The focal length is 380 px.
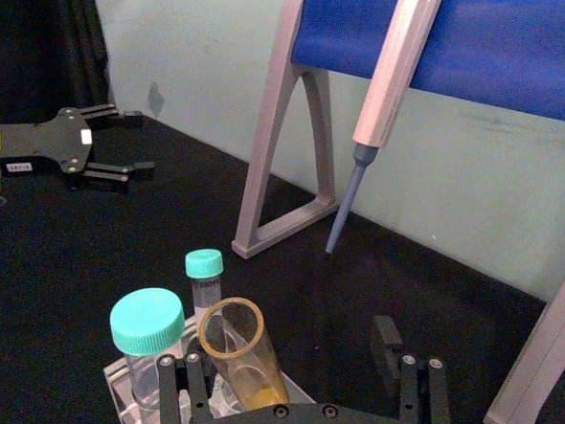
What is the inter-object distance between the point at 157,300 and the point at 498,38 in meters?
0.252

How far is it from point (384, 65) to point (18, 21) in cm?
85.0

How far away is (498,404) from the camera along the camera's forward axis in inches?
10.22

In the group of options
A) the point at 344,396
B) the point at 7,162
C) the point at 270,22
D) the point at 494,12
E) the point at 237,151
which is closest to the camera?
the point at 494,12

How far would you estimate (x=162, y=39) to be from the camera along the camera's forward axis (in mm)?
691

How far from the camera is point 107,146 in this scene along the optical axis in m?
0.687

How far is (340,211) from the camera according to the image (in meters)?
0.306

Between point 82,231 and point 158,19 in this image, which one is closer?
point 82,231

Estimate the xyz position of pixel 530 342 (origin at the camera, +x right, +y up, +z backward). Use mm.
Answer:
(158, -83, -241)

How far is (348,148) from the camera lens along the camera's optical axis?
483mm

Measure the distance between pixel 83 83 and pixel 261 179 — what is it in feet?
2.322

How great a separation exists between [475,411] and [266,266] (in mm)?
224

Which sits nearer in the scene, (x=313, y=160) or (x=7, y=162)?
(x=7, y=162)

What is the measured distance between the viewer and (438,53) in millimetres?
256

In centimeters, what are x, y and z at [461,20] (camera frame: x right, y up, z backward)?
(11.7, 12.6, -24.4)

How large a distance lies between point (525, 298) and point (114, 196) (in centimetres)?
51.5

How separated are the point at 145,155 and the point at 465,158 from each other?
1.661 ft

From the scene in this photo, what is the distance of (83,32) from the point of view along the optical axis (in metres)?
0.815

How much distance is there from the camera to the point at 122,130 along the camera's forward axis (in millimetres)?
762

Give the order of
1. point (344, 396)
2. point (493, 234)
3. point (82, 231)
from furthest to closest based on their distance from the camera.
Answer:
point (82, 231) → point (493, 234) → point (344, 396)

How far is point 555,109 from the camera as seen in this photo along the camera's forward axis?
0.217 m

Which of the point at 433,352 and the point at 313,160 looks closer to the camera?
the point at 433,352

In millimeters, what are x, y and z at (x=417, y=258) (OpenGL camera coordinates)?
(152, -53, -426)
